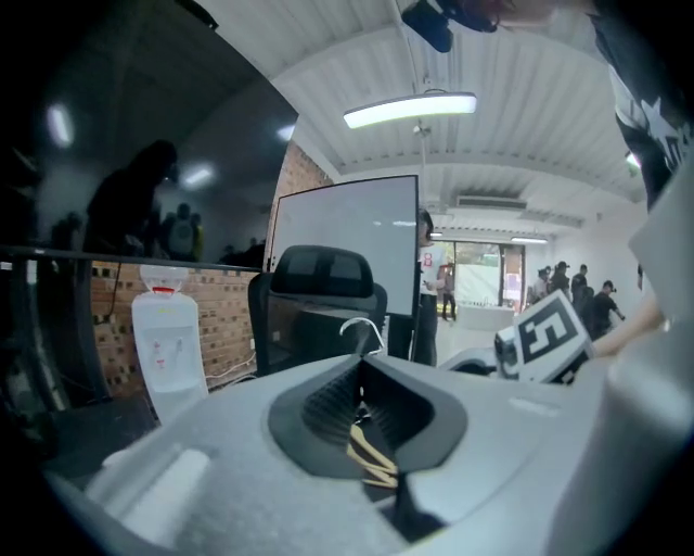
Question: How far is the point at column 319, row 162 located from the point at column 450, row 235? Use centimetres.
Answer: 444.3 centimetres

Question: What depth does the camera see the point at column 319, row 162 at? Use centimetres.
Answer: 181.4 centimetres

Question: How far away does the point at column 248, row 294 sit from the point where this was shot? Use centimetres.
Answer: 48.6 centimetres

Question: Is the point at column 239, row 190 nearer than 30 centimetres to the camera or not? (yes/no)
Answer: no

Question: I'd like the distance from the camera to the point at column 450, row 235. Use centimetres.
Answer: 458.7 centimetres

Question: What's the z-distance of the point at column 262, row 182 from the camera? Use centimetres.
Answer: 45.5 centimetres

